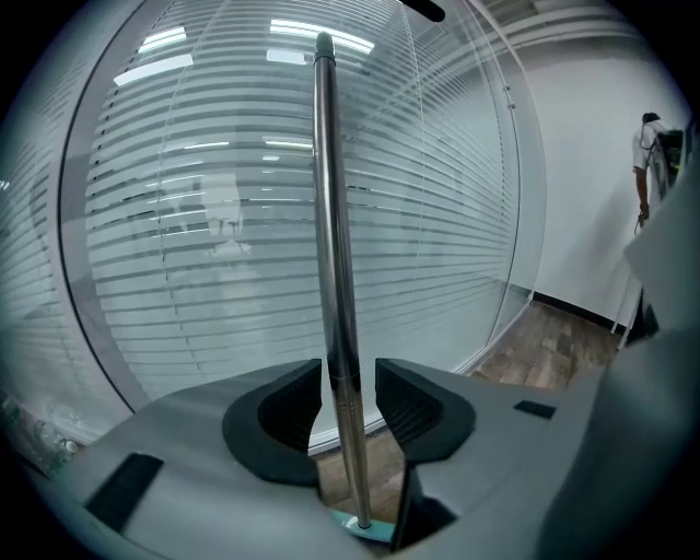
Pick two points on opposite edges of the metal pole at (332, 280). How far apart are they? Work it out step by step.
True size: about 1.7 cm
Edges: (319, 281), (352, 279)
Apparent size = sqrt((352 - 319)^2 + (281 - 279)^2) = 33 px
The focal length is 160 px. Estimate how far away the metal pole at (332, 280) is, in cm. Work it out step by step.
Distance = focal length * true size / apparent size = 160 * 1.7 / 33 = 8.2 cm
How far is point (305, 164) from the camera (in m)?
0.187
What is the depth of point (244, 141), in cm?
14.7
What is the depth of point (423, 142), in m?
0.246
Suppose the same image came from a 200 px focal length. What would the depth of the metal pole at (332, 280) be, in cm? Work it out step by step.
Distance = focal length * true size / apparent size = 200 * 1.7 / 33 = 10.3 cm
